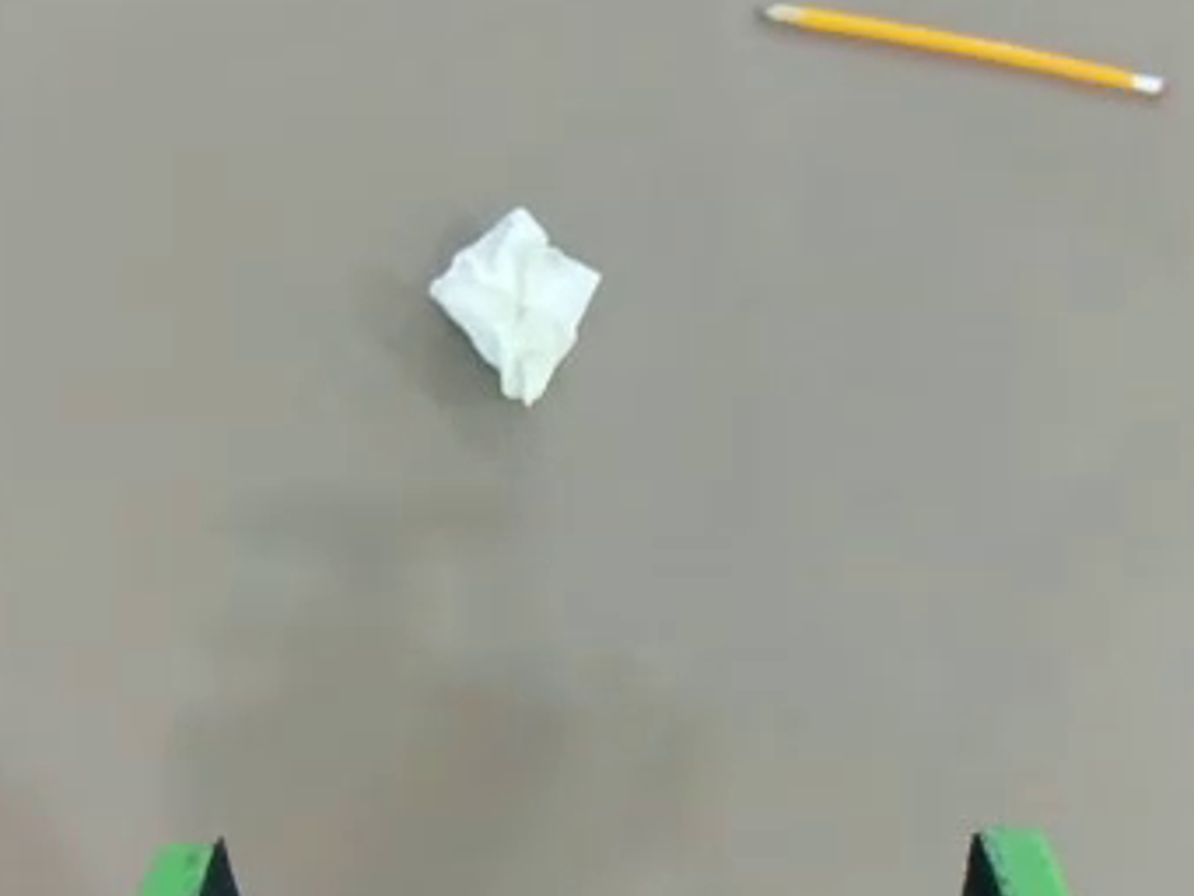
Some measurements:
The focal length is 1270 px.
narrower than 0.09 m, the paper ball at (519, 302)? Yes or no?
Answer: Yes
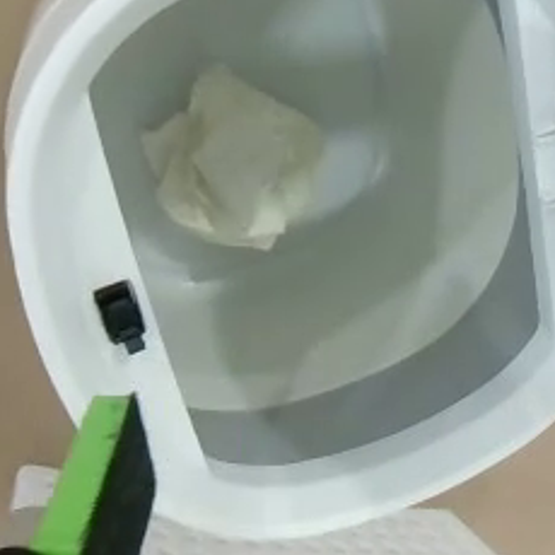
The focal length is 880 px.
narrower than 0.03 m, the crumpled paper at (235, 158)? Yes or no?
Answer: No
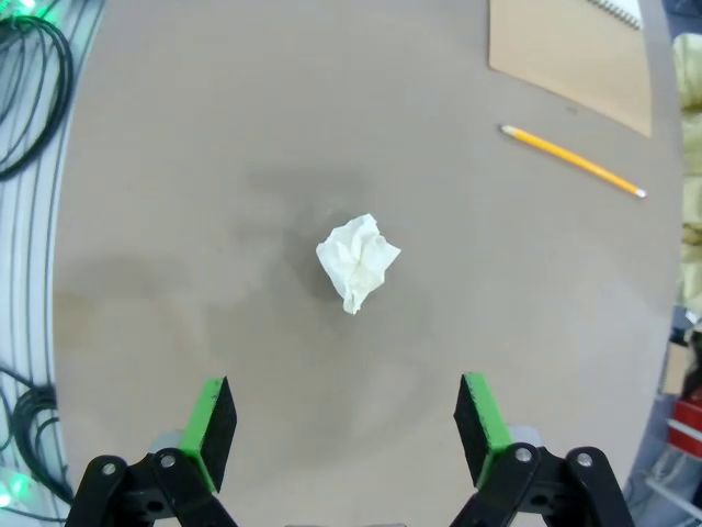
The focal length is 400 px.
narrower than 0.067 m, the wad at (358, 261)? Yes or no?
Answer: Yes
